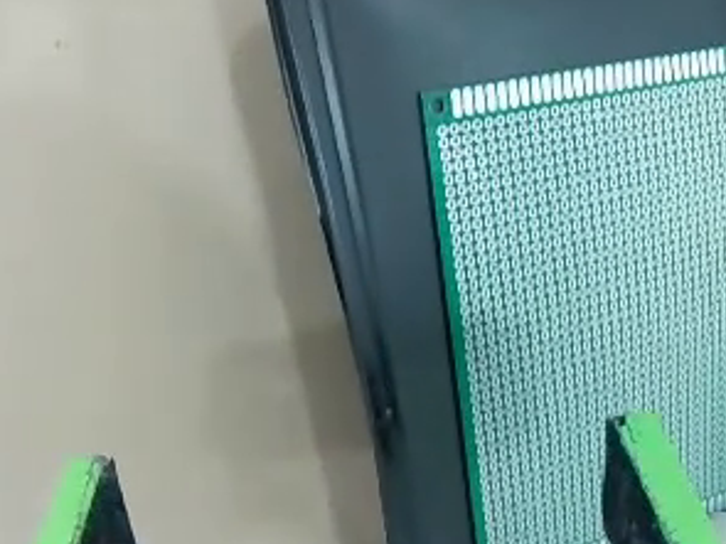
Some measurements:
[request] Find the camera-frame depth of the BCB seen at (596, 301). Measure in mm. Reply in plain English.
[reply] Depth: 190 millimeters.
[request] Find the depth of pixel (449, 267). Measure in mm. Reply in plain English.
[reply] Depth: 177 millimeters.
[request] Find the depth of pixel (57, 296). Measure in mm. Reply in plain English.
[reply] Depth: 159 millimeters.
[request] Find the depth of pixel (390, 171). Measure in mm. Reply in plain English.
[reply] Depth: 169 millimeters.
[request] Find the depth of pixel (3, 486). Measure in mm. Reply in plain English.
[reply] Depth: 165 millimeters.
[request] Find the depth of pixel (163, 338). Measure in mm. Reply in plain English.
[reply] Depth: 167 millimeters.
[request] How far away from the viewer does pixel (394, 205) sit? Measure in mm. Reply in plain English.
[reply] Somewhere near 171 millimeters.
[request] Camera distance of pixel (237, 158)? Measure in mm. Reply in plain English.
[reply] Depth: 162 millimeters.
